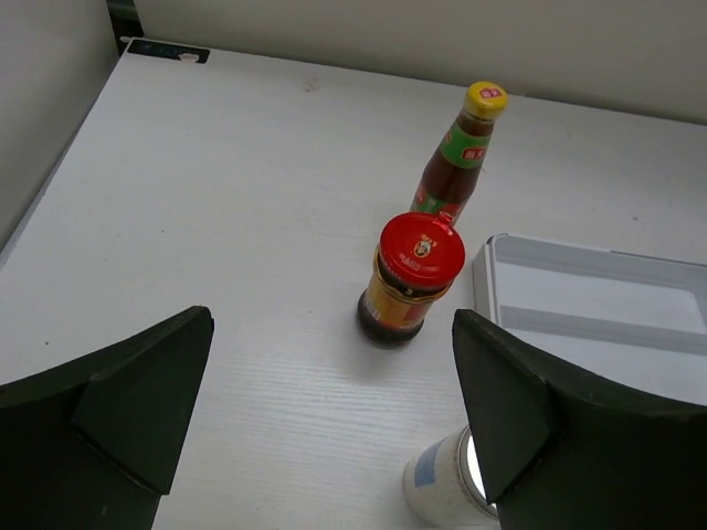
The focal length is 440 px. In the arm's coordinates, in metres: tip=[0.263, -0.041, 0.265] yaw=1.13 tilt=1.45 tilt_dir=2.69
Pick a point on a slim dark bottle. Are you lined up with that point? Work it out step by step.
Slim dark bottle: at (450, 176)
Where the gripper would land if it went straight down: (294, 451)
Offset right in the image ≈ 0.120 m
Offset up in the image ≈ 0.220 m
Image right, in the arm's axes = (cos(yaw), sin(yaw)) = (cos(1.13), sin(1.13)) = (0.427, 0.904)
Image up, in the arm's axes = (-sin(yaw), cos(yaw)) = (-0.904, 0.427)
Move = offset right × image right + offset up × image up = 0.120 × (0.427, 0.904) + 0.220 × (-0.904, 0.427) = (-0.148, 0.202) m
Target = tip + move = (0.263, -0.041) + (-0.148, 0.202) = (0.115, 0.161) m
Length of the move = √((-0.148)² + 0.202²) = 0.250 m
Lined up (within 0.02 m)? 0.250 ≥ 0.02, so no
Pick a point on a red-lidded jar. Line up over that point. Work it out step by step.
Red-lidded jar: at (418, 260)
Where the gripper would land if it went straight down: (294, 451)
Offset right in the image ≈ 0.076 m
Offset up in the image ≈ 0.111 m
Image right, in the arm's axes = (cos(yaw), sin(yaw)) = (cos(1.13), sin(1.13)) = (0.427, 0.904)
Image up, in the arm's axes = (-sin(yaw), cos(yaw)) = (-0.904, 0.427)
Move = offset right × image right + offset up × image up = 0.076 × (0.427, 0.904) + 0.111 × (-0.904, 0.427) = (-0.068, 0.116) m
Target = tip + move = (0.263, -0.041) + (-0.068, 0.116) = (0.195, 0.075) m
Length of the move = √((-0.068)² + 0.116²) = 0.134 m
Lined up before moving (within 0.02 m)? 0.134 ≥ 0.02, so no
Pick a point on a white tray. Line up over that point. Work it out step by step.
White tray: at (622, 315)
Where the gripper would land if it went straight down: (294, 451)
Offset right in the image ≈ 0.345 m
Offset up in the image ≈ 0.146 m
Image right, in the arm's axes = (cos(yaw), sin(yaw)) = (cos(1.13), sin(1.13)) = (0.427, 0.904)
Image up, in the arm's axes = (-sin(yaw), cos(yaw)) = (-0.904, 0.427)
Move = offset right × image right + offset up × image up = 0.345 × (0.427, 0.904) + 0.146 × (-0.904, 0.427) = (0.015, 0.374) m
Target = tip + move = (0.263, -0.041) + (0.015, 0.374) = (0.278, 0.333) m
Length of the move = √(0.015² + 0.374²) = 0.374 m
Lined up before moving (within 0.02 m)? 0.374 ≥ 0.02, so no
